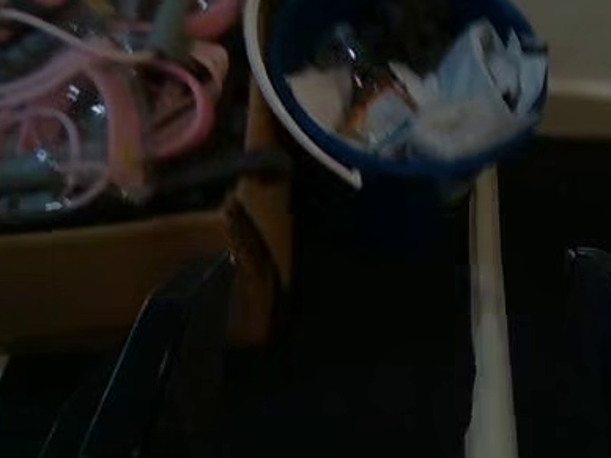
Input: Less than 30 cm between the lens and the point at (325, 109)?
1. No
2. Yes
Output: 1
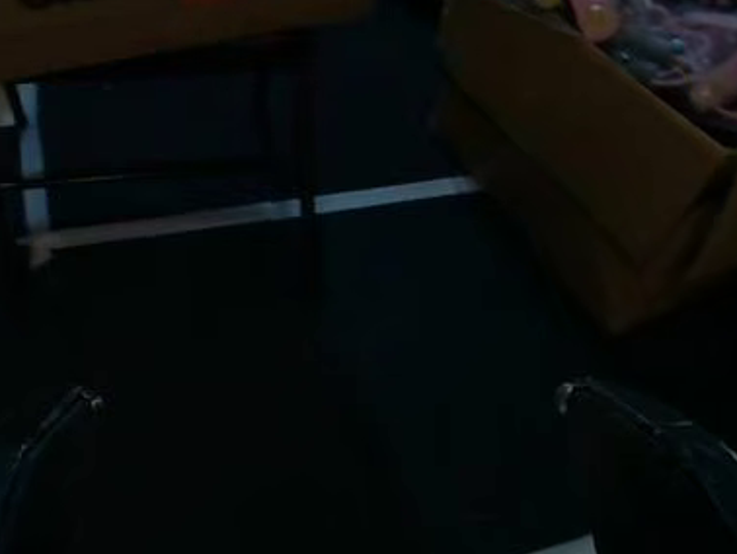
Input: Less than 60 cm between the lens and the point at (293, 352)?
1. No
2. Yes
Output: 1
